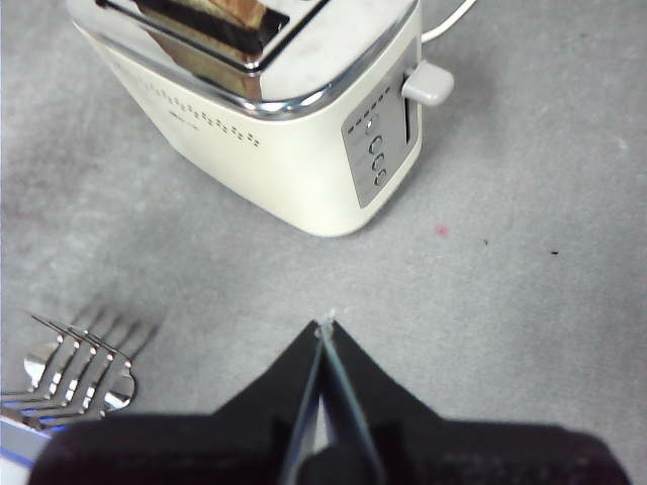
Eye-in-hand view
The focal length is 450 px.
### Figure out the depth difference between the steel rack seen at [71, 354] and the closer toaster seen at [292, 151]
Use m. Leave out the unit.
0.130

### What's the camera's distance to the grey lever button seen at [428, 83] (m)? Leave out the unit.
0.302

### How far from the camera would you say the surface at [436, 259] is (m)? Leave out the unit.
0.391

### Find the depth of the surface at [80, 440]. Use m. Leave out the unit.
0.053

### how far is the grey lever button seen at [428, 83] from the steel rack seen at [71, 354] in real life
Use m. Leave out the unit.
0.380

